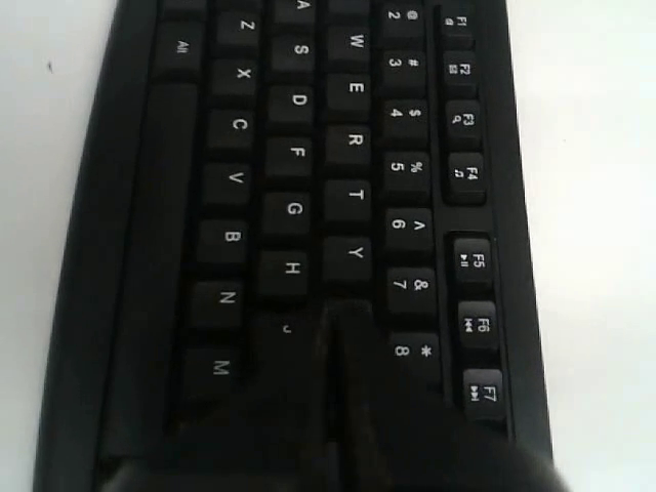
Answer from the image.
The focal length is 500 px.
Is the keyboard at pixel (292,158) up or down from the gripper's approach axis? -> up
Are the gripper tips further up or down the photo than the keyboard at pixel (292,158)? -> down
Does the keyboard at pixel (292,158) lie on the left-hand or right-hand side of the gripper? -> left
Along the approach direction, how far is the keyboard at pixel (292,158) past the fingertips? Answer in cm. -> approx. 5.8 centimeters
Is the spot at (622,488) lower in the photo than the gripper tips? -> yes
